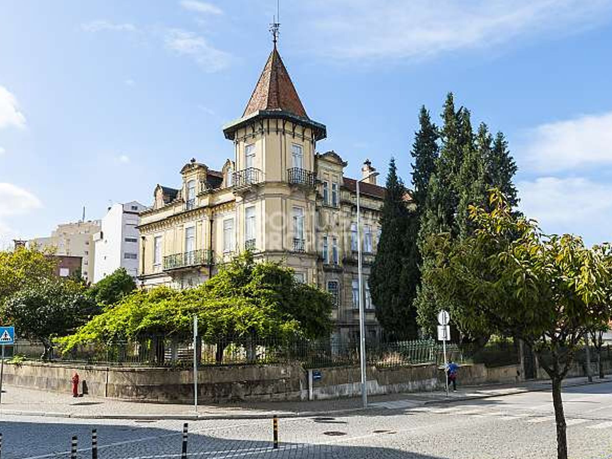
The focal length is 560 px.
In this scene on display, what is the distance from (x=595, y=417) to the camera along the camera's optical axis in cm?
1776

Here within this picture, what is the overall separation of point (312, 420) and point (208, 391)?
521 cm

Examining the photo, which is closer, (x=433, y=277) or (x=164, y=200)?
(x=433, y=277)

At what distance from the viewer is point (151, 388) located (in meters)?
21.1

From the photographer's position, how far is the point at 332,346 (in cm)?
2414

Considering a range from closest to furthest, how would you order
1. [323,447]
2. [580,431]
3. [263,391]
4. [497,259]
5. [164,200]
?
[497,259], [323,447], [580,431], [263,391], [164,200]

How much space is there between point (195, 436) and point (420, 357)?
16623 mm

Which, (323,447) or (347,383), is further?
(347,383)

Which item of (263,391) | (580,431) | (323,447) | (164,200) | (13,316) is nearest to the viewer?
(323,447)

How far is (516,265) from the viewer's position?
7555 mm

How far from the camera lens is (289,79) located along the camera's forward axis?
38275 millimetres

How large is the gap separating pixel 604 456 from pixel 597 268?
6071 mm

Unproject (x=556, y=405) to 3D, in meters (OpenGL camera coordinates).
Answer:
(3.53, -2.49, -7.94)

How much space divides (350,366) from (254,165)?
617 inches

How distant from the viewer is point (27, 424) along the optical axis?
1694 cm

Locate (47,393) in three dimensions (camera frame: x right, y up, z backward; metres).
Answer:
(-11.67, -7.39, -25.11)

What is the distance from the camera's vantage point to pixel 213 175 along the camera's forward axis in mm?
42593

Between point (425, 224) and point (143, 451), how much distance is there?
24631mm

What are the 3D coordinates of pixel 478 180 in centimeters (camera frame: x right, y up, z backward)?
(973, 278, -3171)

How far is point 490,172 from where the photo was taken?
109 feet

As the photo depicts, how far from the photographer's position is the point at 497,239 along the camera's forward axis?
26.7ft

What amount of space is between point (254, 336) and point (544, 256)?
15.8 meters

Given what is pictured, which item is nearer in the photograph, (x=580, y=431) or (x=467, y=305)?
(x=467, y=305)
